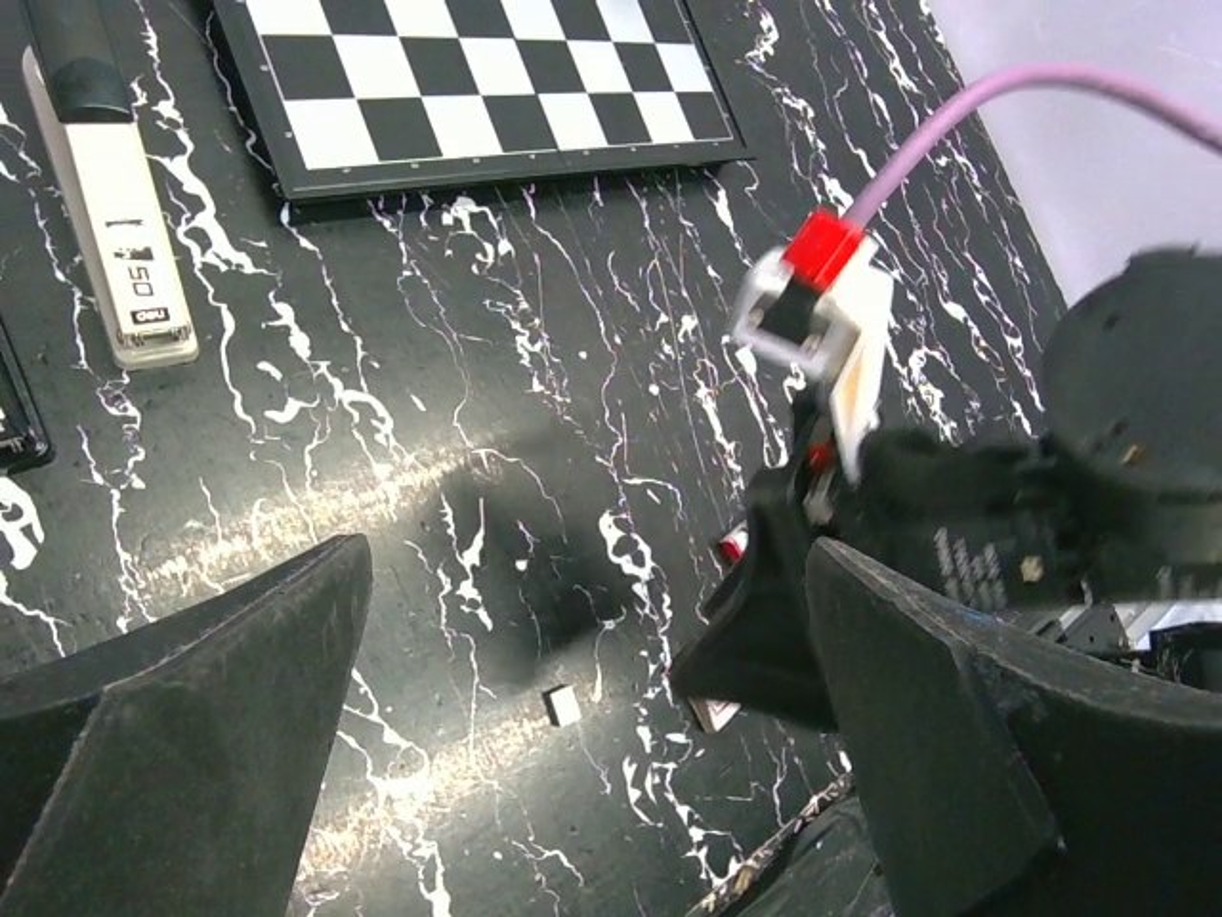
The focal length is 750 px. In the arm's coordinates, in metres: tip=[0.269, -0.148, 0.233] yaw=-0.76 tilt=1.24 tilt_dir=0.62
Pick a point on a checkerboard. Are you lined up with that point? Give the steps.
Checkerboard: at (375, 96)
Spot straight below the gripper: (348, 638)
Gap right in the picture ≈ -0.022 m (measured in the arm's xy plane; from this camera angle, the point appears right of the landing spot)
Gap up in the picture ≈ 0.265 m
Picture right, in the arm's axes = (cos(yaw), sin(yaw)) = (cos(-0.76), sin(-0.76)) = (0.725, -0.689)
Picture up, in the arm's axes = (-sin(yaw), cos(yaw)) = (0.689, 0.725)
Move = gap right × picture right + gap up × picture up = -0.022 × (0.725, -0.689) + 0.265 × (0.689, 0.725) = (0.167, 0.207) m
New position = tip + move = (0.269, -0.148) + (0.167, 0.207) = (0.436, 0.059) m
Length of the move = √(0.167² + 0.207²) = 0.266 m
Lined up (within 0.02 m)? 0.266 ≥ 0.02, so no
